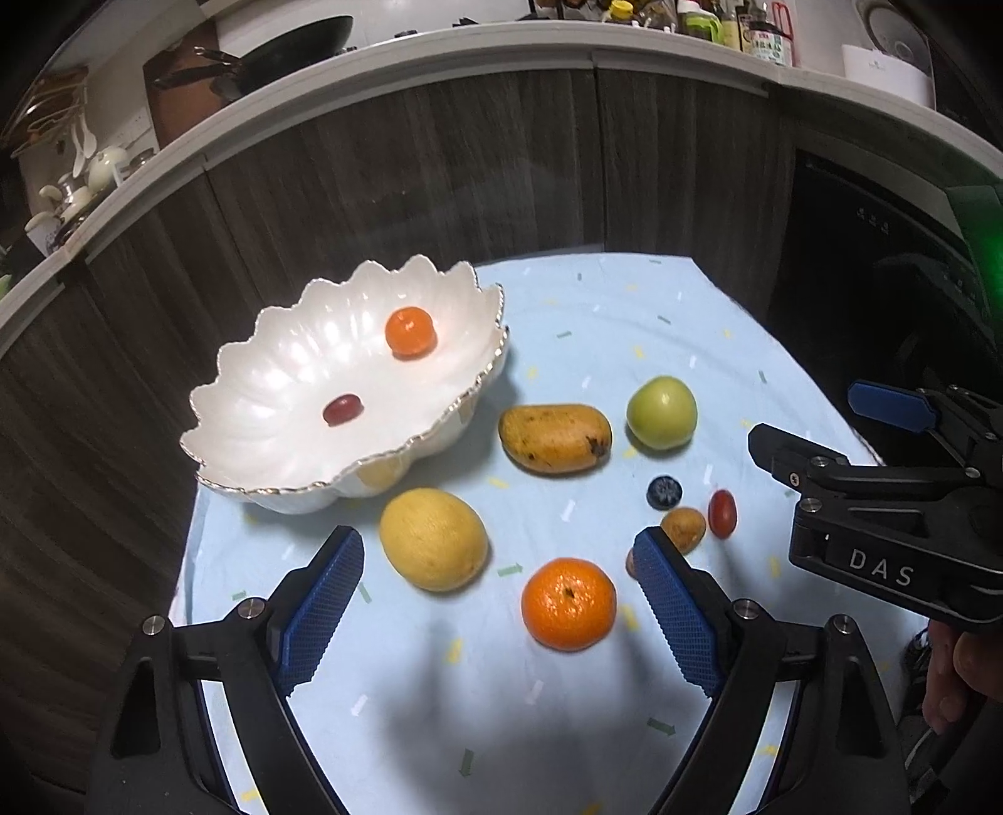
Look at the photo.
Which way must the camera pan, right or left, for the white scalloped bowl seen at column 262, row 442 to leave the frame without ever passing the middle?
=> Right.
If the gripper is at the image centre, which way, right or left, must it move in the image to reach the white scalloped bowl seen at column 262, row 442?
=> Left.
Suppose you tipped the photo onto its side so its top edge faced right. Which of the mango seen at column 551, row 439 or the tangerine seen at column 569, row 601 would sit nearer the left edge?
=> The tangerine.
